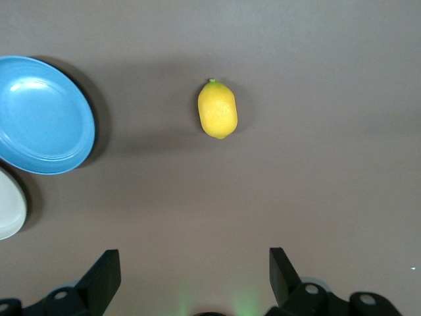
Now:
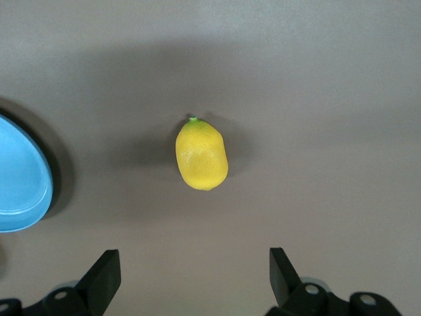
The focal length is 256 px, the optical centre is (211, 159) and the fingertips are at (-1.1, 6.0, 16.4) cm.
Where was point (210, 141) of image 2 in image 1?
[226, 96]
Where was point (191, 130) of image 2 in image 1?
[212, 87]
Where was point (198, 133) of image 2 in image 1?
[217, 89]
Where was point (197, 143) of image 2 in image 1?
[216, 96]
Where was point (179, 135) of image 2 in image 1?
[201, 92]
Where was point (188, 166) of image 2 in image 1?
[208, 115]
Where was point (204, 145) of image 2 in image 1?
[221, 98]
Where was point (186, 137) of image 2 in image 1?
[207, 92]
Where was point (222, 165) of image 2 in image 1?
[233, 116]
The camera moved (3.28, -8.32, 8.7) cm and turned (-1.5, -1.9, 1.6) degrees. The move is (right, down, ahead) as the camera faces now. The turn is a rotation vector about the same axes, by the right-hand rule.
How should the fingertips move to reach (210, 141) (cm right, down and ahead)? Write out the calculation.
Same point in image 1: (226, 96)
Lens distortion: small
With the camera's turn undone = (226, 96) rotated by (1.5, 1.9, -1.6) degrees = (233, 88)
Disparity in y = 88 − 141 = -53 px
Pixels from centre = 88 − 159 = -71 px
Depth = (focal length × move down − pixels from centre × move ahead) / disparity = (256 × (-8.32) − (-71) × 8.7) / (-53) = (-2129.92 − (-617.7)) / (-53) = -1512.22 / (-53) = 28.5 cm
Right of the camera = (x − centre x) × depth / focal length = (210 − 211) × 28.5 / 256 = -0.1 cm
Down from the camera = (y − centre y) × depth / focal length = (141 − 159) × 28.5 / 256 = -2.0 cm
From the fingertips = (right, down, depth) − fingertips = (-0.1, -2.0, 28.5) − (-1.1, 6.0, 16.4) = (1.0, -8.0, 12.1) cm
Would the fingertips close on that exact spot? no
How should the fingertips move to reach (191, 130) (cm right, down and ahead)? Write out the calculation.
Same point in image 1: (212, 87)
Lens distortion: small
With the camera's turn undone = (212, 87) rotated by (1.5, 1.9, -1.6) degrees = (218, 80)
Disparity in y = 80 − 130 = -50 px
Pixels from centre = 80 − 159 = -79 px
Depth = (focal length × move down − pixels from centre × move ahead) / disparity = (256 × (-8.32) − (-79) × 8.7) / (-50) = (-2129.92 − (-687.3)) / (-50) = -1442.62 / (-50) = 28.9 cm
Right of the camera = (x − centre x) × depth / focal length = (191 − 211) × 28.9 / 256 = -2.3 cm
Down from the camera = (y − centre y) × depth / focal length = (130 − 159) × 28.9 / 256 = -3.3 cm
From the fingertips = (right, down, depth) − fingertips = (-2.3, -3.3, 28.9) − (-1.1, 6.0, 16.4) = (-1.2, -9.3, 12.5) cm
Would the fingertips close on that exact spot? no
